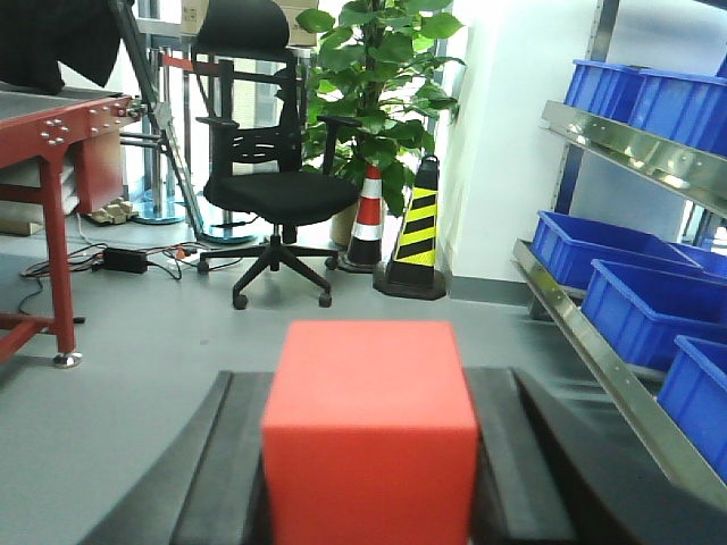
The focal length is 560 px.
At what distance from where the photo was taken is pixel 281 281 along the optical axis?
8.164 feet

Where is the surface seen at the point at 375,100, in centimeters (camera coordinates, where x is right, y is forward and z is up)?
(6.3, 266.9, 72.4)

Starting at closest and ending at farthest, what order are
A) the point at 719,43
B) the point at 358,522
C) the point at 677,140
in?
the point at 358,522
the point at 677,140
the point at 719,43

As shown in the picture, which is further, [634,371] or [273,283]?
[273,283]

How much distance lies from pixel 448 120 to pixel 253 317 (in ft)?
4.82

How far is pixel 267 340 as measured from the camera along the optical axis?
6.608 ft

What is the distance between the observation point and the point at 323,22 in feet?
8.52

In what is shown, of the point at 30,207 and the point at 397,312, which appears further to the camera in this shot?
the point at 397,312

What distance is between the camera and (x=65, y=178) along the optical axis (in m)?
1.72

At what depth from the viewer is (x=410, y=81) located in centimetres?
258.0

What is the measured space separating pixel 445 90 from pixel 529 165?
1.00m

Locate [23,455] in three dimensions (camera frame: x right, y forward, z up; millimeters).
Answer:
(-840, 1398, -507)

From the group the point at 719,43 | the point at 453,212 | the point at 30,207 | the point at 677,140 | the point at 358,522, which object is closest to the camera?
the point at 358,522

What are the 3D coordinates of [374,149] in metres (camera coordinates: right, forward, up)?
(0.054, 2.507, 0.463)

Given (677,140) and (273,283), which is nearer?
(677,140)

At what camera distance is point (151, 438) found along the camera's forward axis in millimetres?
1499

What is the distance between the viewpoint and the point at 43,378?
1.69 m

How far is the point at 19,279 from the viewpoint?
7.430 ft

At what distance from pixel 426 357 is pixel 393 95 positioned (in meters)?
2.89

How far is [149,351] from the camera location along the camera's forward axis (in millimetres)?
1875

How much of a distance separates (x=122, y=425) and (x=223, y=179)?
3.322 feet

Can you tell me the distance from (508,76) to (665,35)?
0.55 meters

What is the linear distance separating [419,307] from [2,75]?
66.85 inches
